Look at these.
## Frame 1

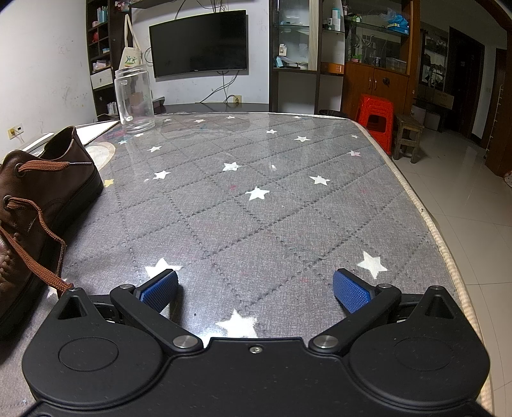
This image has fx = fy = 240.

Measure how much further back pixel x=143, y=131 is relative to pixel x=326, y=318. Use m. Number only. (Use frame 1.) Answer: 0.286
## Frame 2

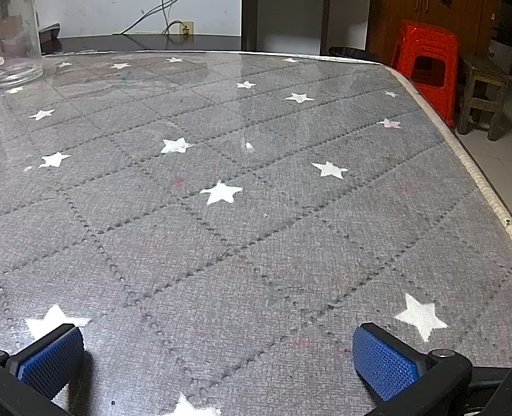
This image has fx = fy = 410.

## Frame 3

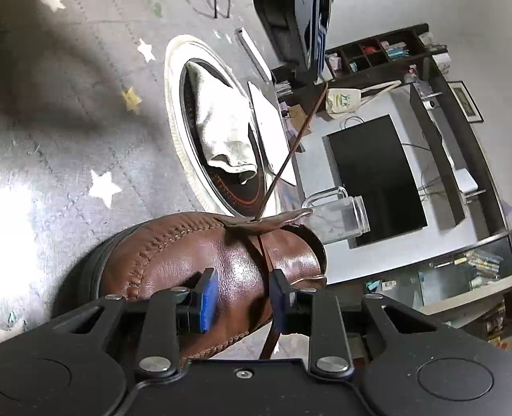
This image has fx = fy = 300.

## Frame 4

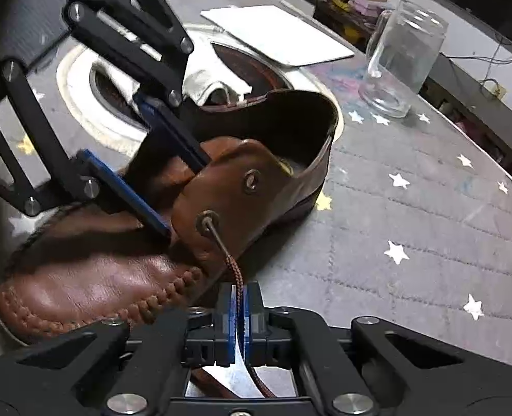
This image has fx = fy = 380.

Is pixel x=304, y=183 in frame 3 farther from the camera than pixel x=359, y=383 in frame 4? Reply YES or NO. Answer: YES
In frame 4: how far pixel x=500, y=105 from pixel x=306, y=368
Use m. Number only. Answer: 2.320
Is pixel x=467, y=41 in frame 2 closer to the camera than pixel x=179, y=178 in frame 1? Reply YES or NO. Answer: NO
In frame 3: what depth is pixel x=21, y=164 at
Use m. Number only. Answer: 0.104
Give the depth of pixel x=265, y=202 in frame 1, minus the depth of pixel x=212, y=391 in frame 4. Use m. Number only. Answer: 0.035
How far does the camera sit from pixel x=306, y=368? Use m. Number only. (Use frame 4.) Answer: 0.072
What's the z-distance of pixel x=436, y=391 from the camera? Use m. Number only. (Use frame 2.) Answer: 0.070
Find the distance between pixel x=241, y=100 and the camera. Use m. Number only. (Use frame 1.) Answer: 2.129
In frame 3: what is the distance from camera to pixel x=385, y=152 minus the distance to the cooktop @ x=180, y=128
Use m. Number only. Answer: 2.094
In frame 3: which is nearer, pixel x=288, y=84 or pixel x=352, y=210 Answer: pixel x=352, y=210
